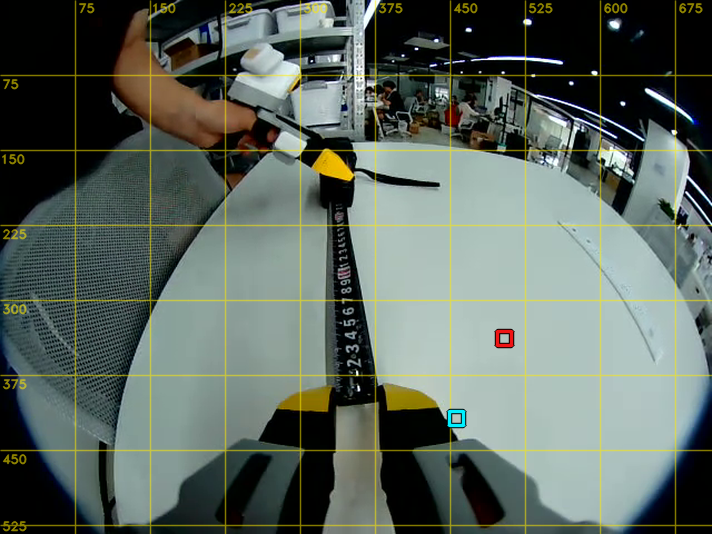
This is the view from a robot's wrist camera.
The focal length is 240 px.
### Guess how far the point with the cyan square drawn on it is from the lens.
approximately 0.116 meters

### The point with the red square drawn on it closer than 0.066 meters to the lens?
no

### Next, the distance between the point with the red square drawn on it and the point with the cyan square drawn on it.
approximately 0.077 meters

